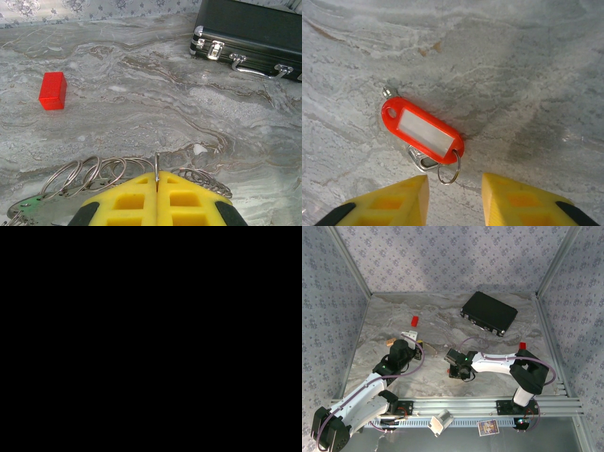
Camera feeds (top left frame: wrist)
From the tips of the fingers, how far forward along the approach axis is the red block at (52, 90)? about 20.4 cm
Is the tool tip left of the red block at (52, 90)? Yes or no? no
